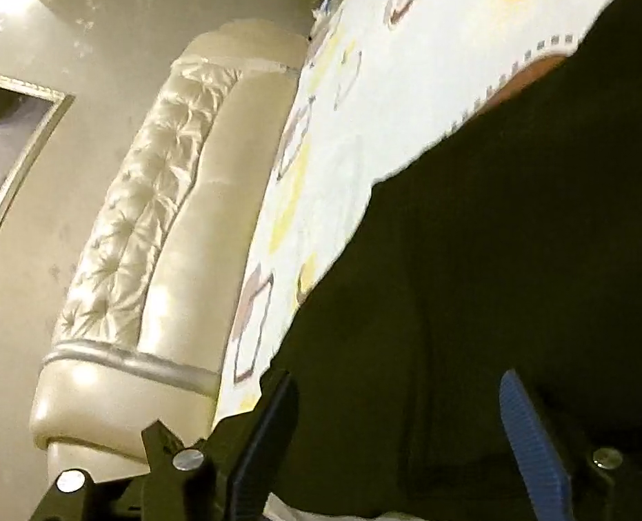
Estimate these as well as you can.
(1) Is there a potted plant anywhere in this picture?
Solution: No, there isn't.
(2) Am I right that the surface at (626,413) is closer to the camera than the surface at (255,309), or not?
Solution: yes
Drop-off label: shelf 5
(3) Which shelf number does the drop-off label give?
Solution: Shelf 5
(4) How far from the camera would you say the surface at (597,333) is, in centimetres? Leave out the unit.
Solution: 10.1
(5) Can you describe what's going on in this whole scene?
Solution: The view is tilted and shows a shiny cream tufted headboard against a pale wall, next to a white sheet with yellow and brown markings. A large piece of dark fabric covers much of the right side, and the gripper's fingers show along the bottom. Part of a framed item hangs on the wall at the left.
(6) If I'm looking through this camera, how far away is the cream tufted headboard at (159,238), in centimetres? Leave out the unit.
Solution: 129.8
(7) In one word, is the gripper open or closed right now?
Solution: Open
